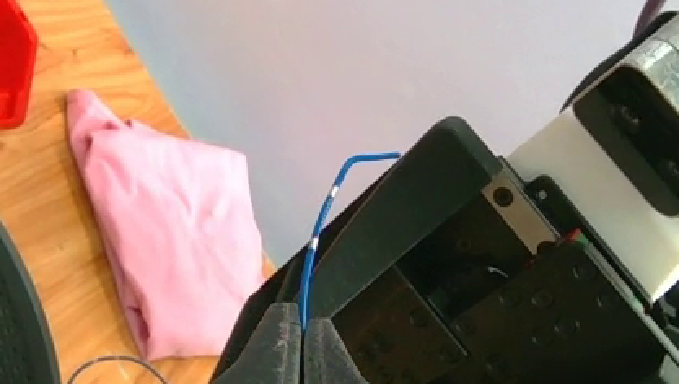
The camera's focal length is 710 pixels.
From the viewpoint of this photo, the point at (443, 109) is 77.7 cm away.
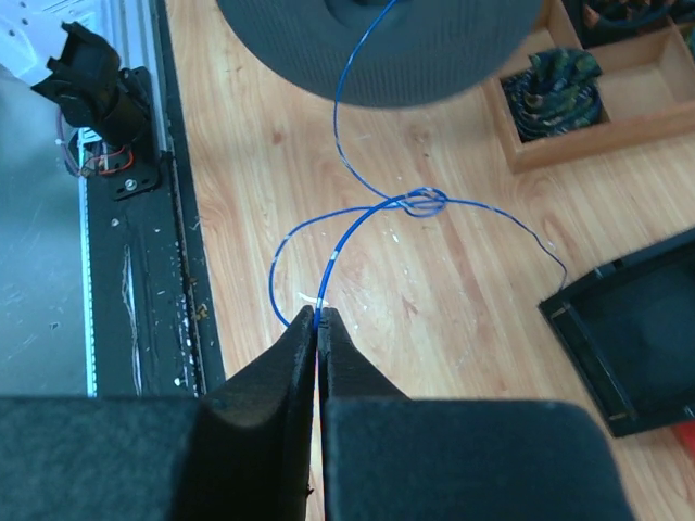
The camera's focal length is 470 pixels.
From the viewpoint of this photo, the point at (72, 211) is 59.8 cm away.
